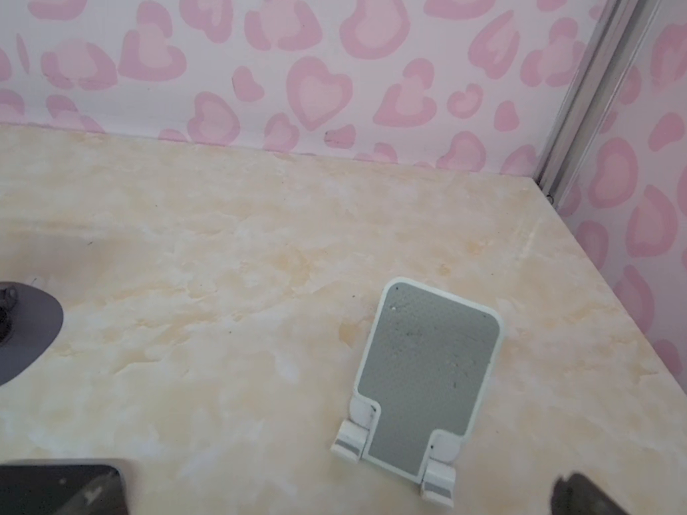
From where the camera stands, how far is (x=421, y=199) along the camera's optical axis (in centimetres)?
46.5

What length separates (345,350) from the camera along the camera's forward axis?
1.004ft

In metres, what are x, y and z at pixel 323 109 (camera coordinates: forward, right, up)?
(0.506, -0.023, 0.159)

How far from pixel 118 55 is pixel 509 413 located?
478mm

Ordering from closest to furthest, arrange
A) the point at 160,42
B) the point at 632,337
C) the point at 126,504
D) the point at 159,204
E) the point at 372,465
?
the point at 126,504 → the point at 372,465 → the point at 632,337 → the point at 159,204 → the point at 160,42

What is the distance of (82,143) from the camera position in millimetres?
449

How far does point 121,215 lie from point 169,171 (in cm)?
7.7

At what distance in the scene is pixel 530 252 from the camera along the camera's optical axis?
424 millimetres

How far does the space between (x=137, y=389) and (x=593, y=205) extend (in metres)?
0.49

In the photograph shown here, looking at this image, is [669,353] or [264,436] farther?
[669,353]

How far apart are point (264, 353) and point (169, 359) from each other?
5.9cm

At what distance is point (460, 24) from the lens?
0.46 m

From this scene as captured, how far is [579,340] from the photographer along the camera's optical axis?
348 mm

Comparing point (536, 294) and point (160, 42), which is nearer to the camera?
point (536, 294)

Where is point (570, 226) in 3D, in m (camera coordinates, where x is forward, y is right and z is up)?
(0.547, 0.274, 0.035)

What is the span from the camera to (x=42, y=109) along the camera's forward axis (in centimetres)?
48.3

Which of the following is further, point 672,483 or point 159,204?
point 159,204

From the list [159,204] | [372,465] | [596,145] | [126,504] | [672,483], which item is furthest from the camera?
[596,145]

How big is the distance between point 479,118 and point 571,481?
0.49 m

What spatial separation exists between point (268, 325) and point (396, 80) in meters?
0.31

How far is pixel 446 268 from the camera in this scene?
0.39 m

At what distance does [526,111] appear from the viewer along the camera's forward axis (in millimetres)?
523

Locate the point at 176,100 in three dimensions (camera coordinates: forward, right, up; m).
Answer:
(0.488, -0.185, 0.163)
